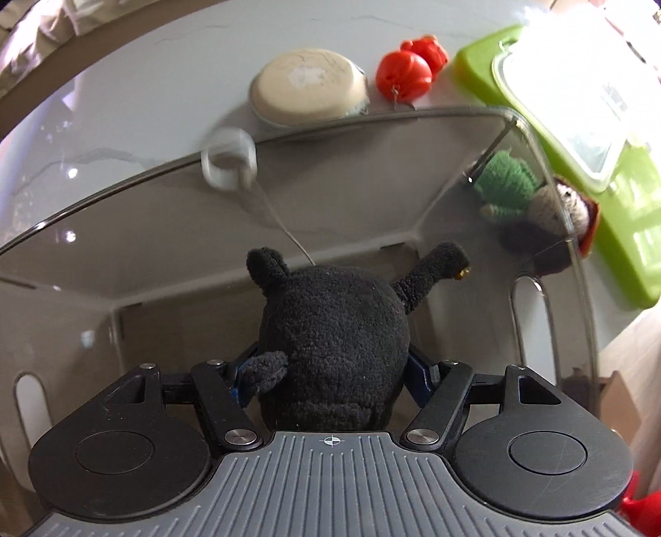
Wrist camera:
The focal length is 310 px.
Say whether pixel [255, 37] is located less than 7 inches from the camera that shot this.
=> no
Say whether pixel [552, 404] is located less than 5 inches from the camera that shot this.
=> yes
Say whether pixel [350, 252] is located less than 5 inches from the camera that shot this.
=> no
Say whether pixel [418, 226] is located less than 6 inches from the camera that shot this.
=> no
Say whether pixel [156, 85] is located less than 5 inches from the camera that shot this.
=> no
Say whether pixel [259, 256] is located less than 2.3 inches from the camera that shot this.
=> no
